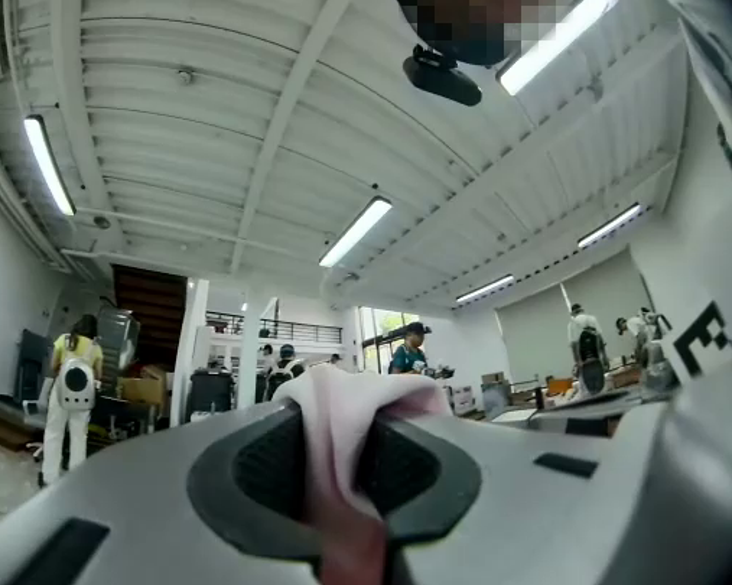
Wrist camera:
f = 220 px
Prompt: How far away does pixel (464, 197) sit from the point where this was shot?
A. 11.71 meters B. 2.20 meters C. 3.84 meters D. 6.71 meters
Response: B.

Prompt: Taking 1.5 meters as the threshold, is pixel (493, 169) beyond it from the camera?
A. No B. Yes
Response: B.

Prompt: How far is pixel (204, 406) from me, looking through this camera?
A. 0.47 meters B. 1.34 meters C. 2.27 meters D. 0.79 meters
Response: C.

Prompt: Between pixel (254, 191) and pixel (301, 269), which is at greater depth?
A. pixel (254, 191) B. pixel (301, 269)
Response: B.

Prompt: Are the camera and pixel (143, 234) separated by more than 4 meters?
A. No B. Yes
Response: A.

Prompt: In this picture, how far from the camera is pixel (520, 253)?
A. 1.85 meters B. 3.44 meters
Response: B.

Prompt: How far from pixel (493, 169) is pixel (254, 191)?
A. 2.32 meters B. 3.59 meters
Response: A.

